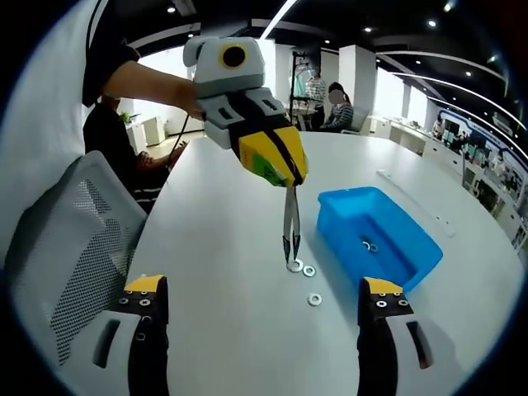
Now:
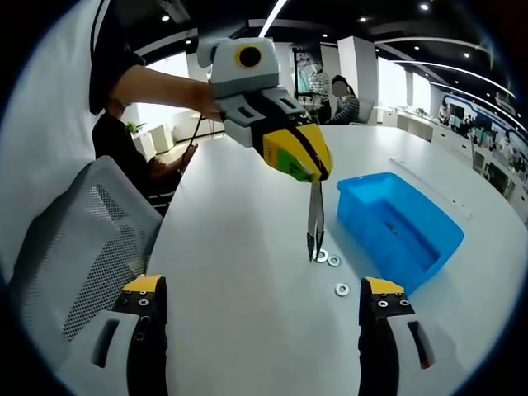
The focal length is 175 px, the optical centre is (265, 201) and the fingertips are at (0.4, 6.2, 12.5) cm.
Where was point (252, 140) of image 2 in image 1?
[230, 142]
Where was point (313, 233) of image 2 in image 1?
[288, 237]
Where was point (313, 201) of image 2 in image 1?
[287, 205]
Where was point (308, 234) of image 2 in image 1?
[284, 237]
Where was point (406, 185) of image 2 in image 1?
[388, 200]
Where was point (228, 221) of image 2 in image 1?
[211, 222]
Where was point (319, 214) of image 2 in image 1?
[294, 218]
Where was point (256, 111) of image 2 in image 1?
[235, 113]
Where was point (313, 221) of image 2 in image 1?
[288, 224]
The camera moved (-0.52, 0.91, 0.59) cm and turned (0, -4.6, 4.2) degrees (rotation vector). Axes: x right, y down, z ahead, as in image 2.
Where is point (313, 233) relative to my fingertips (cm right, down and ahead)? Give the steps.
Match in image 1: (288, 237)
Lens distortion: small
With the camera's turn undone = (288, 237) rotated by (0, 4.6, -4.2) degrees = (305, 235)
Shift in x = 305 - 313 = -8 px, too small to triangulate
Depth by eye ≈ 15.3 cm
Right of the camera ≈ 4.4 cm
Down from the camera ≈ 2.9 cm
From the fingertips = (right, down, depth) - fingertips = (4.4, 2.9, 15.3) - (0.4, 6.2, 12.5) = (4.0, -3.3, 2.8) cm
Between the fingers? no
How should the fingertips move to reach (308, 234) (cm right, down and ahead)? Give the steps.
Match in image 1: (284, 237)
Lens distortion: small
With the camera's turn undone = (284, 237) rotated by (0, 4.6, -4.2) degrees = (301, 235)
Shift in x = 301 - 308 = -7 px, too small to triangulate
Depth by eye ≈ 15.7 cm
Right of the camera = (x - centre x) * depth / focal length = (308 - 265) * 15.7 / 175 = 3.9 cm
Down from the camera = (y - centre y) * depth / focal length = (234 - 201) * 15.7 / 175 = 3.0 cm
From the fingertips = (right, down, depth) - fingertips = (3.9, 3.0, 15.7) - (0.4, 6.2, 12.5) = (3.5, -3.2, 3.2) cm
Between the fingers? no
